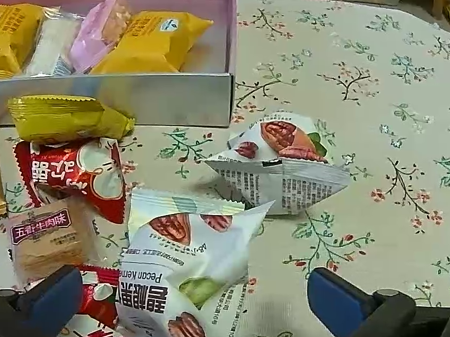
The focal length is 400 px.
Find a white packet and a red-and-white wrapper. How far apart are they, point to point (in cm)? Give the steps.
White packet: at (281, 162), depth ≈ 19.9 cm
Red-and-white wrapper: at (86, 167), depth ≈ 21.4 cm
Difference in the image plane ≈ 10.5 cm
Depth difference = 21.4 - 19.9 = 1.5 cm
Straight-line distance = √(difference in the image plane² + depth difference²) = √(10.5² + 1.5²) = 10.6 cm
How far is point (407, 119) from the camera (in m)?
0.28
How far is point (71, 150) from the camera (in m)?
0.22
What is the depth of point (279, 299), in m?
0.20
